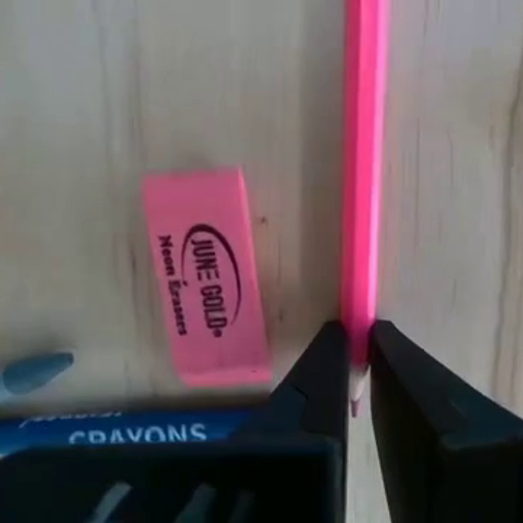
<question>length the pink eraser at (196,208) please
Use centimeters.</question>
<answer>4.8</answer>
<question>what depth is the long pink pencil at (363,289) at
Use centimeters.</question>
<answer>10.3</answer>
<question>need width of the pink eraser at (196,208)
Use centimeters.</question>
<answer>2.1</answer>
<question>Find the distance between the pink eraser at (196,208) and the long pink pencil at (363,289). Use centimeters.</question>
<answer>4.0</answer>
